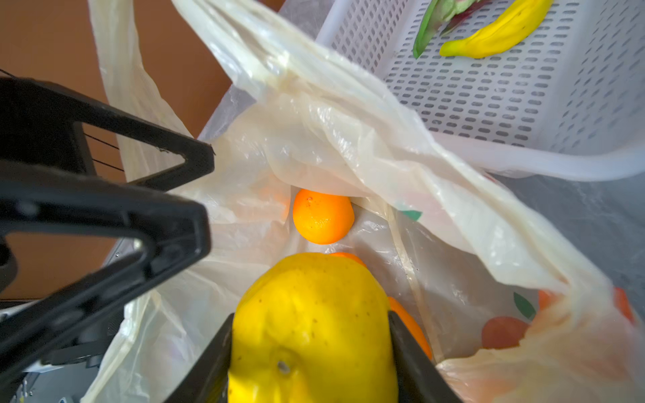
Check which of the surface at 266,199 and the surface at 581,265 is farther from the camera.
A) the surface at 266,199
B) the surface at 581,265
Answer:
A)
Compare the depth of the surface at 211,331 and the surface at 416,359; which is closer to the camera?
A) the surface at 416,359
B) the surface at 211,331
Answer:
A)
Checking: how far is the surface at 460,16 from my camera right now?
A) 482 mm
B) 279 mm
C) 162 mm
Answer:
B)
How far off is the surface at 517,254 from whoever took this picture?
A) 186 mm
B) 84 mm
C) 38 mm
Answer:
B)
Can you tell if the surface at 377,116 is more than 40 mm away from the camera?
A) Yes
B) No
Answer:
A)
Estimate the real-world distance between the surface at 377,116 and the surface at 460,16.
A) 597 mm
B) 139 mm
C) 288 mm
D) 67 mm
Answer:
C)
